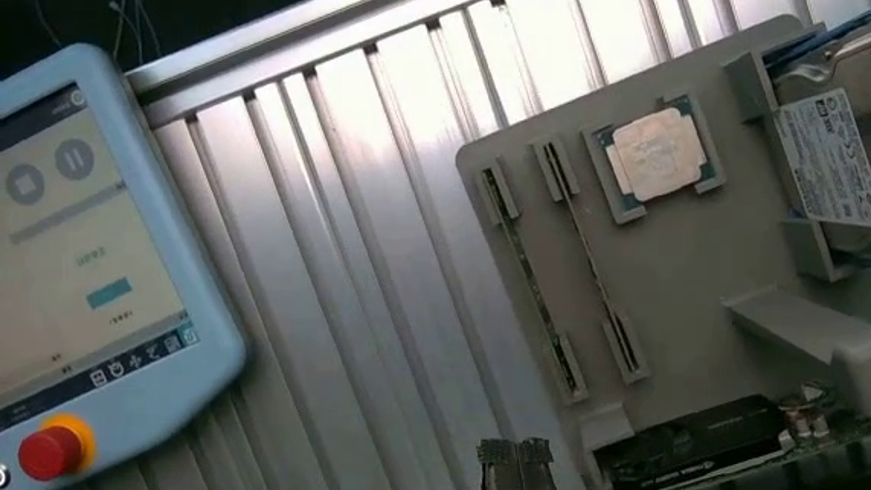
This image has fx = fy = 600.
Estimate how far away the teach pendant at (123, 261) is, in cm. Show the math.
True size ≈ 22.6 cm
Edges: (123, 77), (123, 461)
Size in pixels = 461 - 77 = 384 px
Depth = focal length × true size / size in pixels = 600 × 22.6 / 384 = 35.3 cm
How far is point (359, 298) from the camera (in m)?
0.370
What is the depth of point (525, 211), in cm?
35.0
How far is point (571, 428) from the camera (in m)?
0.364
